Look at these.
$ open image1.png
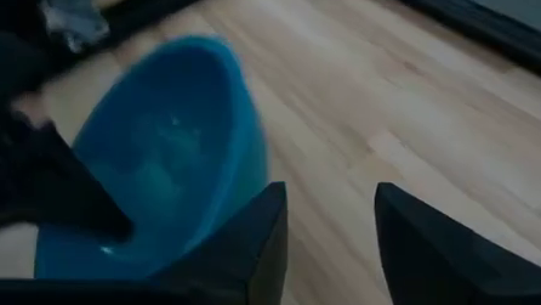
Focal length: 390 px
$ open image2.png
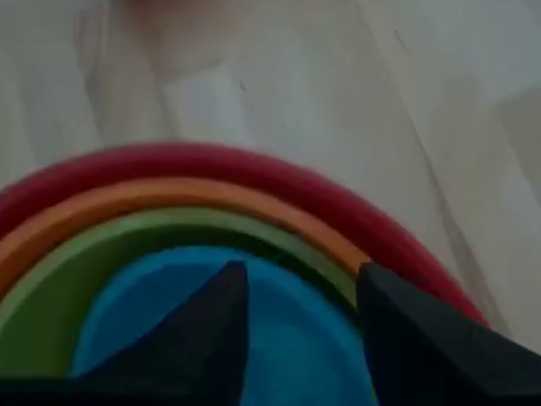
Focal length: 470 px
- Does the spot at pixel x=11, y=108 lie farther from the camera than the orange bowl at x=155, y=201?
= Yes.
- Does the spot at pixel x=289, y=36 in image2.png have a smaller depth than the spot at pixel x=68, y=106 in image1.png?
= Yes.
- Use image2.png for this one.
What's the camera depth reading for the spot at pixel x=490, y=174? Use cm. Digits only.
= 26.4
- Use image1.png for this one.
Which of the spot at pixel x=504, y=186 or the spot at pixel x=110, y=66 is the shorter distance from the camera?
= spot at pixel x=504, y=186
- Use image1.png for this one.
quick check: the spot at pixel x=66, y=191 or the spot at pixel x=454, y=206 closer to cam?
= spot at pixel x=66, y=191
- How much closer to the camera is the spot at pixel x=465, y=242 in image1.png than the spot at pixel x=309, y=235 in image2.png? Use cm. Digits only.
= 10.0
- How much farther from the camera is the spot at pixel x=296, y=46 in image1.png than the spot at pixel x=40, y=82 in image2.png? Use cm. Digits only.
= 11.6
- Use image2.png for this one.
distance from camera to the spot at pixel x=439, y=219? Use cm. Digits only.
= 26.3
